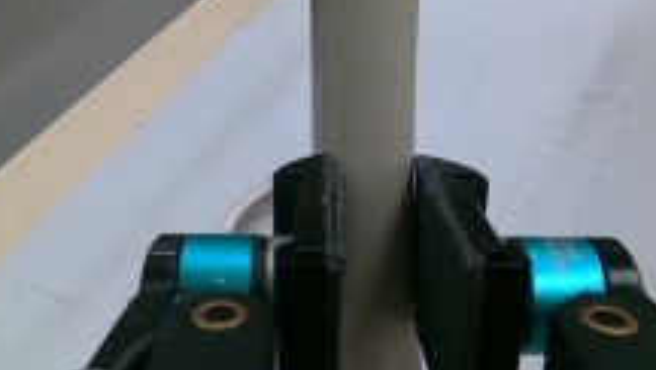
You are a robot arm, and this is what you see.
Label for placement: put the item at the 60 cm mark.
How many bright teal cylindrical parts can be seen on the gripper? There are two bright teal cylindrical parts.
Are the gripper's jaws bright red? No, the gripper's jaws are black.
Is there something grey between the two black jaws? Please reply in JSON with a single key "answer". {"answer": "yes"}
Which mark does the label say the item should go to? The label says it should go to the 60 cm mark.
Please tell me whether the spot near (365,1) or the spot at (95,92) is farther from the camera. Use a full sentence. For the spot near (365,1) versus the spot at (95,92), the deeper object is the spot at (95,92).
